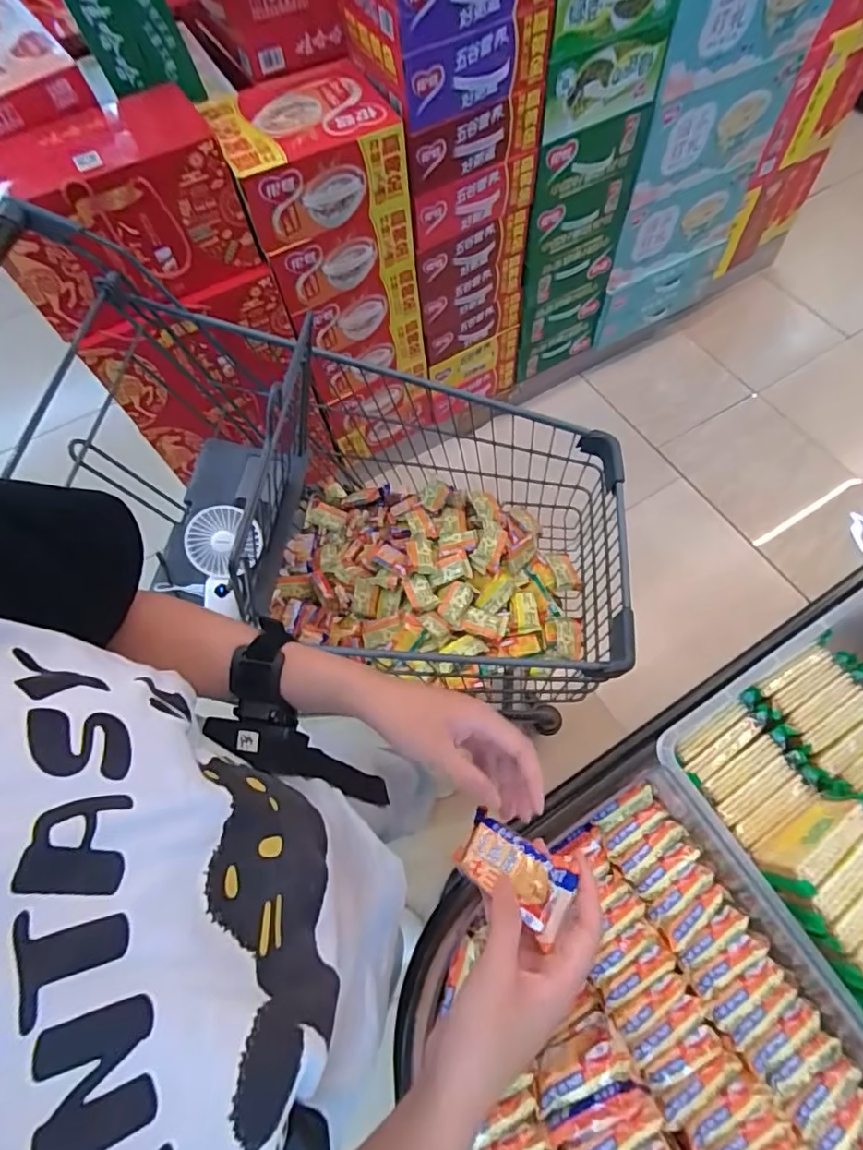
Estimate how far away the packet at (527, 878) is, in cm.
35.5
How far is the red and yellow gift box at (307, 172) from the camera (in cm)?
92.3
